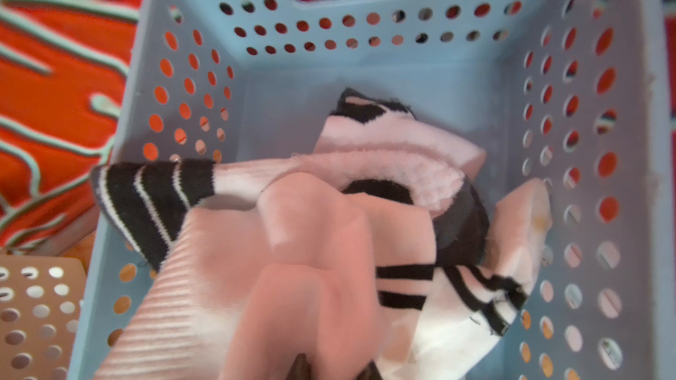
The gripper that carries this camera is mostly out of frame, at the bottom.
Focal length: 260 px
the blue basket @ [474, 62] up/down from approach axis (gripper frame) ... Up: 0.100m.
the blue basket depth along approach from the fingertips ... 0.127m.
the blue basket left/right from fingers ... Right: 0.089m.
